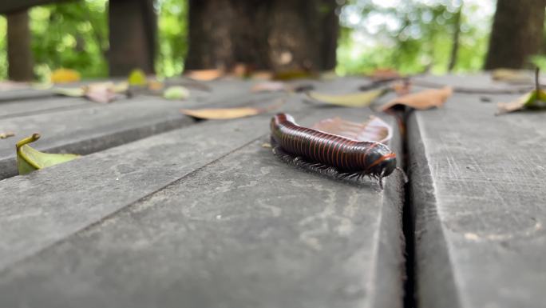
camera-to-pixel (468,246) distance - 21.7 centimetres
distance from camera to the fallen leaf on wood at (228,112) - 39.1 centimetres
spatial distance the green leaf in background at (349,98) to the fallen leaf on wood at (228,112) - 8.1 centimetres
